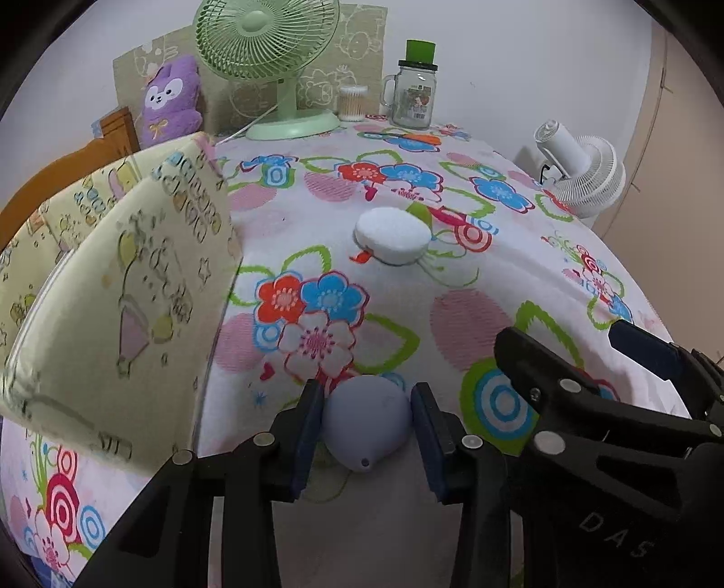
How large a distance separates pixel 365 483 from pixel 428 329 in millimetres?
89

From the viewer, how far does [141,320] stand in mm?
73

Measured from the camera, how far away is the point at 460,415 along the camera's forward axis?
0.408 ft

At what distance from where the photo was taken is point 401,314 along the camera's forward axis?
0.161 metres

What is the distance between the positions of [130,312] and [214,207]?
86 millimetres

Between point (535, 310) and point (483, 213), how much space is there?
120 mm

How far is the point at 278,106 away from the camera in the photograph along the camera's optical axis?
370 millimetres

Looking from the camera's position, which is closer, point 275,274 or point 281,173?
point 275,274

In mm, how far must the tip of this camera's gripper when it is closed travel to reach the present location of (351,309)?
50

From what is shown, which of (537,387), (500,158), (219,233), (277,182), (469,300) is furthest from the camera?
(500,158)

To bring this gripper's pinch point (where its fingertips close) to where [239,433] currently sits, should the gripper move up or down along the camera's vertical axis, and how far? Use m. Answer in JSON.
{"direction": "down", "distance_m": 0.020}

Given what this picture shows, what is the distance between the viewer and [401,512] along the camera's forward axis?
3.78 inches

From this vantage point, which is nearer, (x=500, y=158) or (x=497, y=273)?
(x=497, y=273)

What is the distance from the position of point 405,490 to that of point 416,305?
103mm

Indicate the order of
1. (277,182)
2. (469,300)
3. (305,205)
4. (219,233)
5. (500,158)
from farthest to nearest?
(500,158), (277,182), (305,205), (469,300), (219,233)

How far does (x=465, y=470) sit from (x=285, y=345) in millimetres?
109

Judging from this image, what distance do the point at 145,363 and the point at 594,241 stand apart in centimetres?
40.9

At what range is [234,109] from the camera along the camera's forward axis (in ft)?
1.367

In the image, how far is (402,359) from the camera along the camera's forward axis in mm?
143

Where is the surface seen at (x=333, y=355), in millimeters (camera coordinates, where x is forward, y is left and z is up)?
(142, 16, -20)

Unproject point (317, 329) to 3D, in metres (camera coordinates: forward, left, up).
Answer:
(0.152, 0.026, -0.007)

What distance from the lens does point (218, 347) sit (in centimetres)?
14.0

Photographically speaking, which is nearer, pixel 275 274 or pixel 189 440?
pixel 189 440

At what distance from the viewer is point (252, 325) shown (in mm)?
150

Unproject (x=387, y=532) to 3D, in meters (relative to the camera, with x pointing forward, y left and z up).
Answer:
(0.090, -0.009, -0.090)

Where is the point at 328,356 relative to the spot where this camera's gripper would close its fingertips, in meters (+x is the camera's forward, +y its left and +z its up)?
(0.010, 0.018, 0.014)

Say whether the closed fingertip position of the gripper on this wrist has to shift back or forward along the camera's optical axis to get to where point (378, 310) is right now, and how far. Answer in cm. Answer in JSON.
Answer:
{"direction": "forward", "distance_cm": 3.1}
